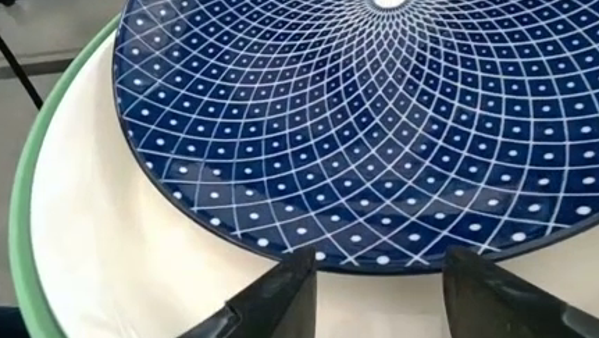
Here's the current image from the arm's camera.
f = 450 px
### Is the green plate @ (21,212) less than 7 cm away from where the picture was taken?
no

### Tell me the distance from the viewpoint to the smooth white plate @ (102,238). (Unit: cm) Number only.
15.0

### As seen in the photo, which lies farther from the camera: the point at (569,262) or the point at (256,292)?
point at (569,262)

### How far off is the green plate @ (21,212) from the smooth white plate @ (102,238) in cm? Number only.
2.7

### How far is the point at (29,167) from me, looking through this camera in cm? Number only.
16.2

